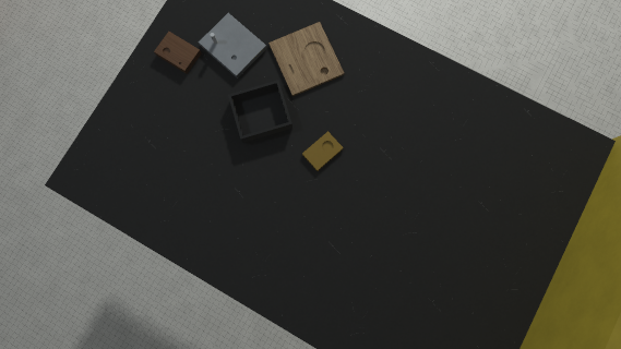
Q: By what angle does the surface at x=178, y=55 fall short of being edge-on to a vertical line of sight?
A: 90 deg
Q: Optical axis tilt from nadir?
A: 9 deg
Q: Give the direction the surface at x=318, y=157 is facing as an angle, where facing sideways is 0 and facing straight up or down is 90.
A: 90 deg
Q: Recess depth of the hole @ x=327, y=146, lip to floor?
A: 0.004m
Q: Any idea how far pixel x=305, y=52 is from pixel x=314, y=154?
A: 0.236m
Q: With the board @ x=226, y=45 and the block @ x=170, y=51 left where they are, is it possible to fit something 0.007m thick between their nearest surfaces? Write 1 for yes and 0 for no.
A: 1
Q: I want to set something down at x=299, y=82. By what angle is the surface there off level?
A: 0 deg
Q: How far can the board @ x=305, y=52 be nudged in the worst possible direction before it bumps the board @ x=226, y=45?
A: 0.008m
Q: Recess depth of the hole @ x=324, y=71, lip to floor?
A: 0.008m
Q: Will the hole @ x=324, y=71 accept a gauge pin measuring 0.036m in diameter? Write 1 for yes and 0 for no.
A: 0
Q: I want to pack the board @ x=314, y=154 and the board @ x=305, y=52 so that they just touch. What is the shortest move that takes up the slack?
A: 0.107m
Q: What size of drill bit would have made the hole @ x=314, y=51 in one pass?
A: 0.047m
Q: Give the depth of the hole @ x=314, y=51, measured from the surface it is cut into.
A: 0.003m
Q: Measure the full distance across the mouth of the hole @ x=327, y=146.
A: 0.025m
